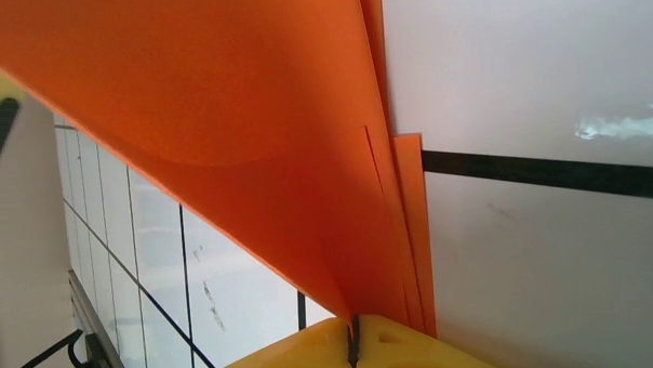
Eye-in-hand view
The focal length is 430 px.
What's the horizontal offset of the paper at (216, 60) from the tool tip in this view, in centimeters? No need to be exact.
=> left: 3 centimeters
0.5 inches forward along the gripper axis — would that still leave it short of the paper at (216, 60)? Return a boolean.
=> true
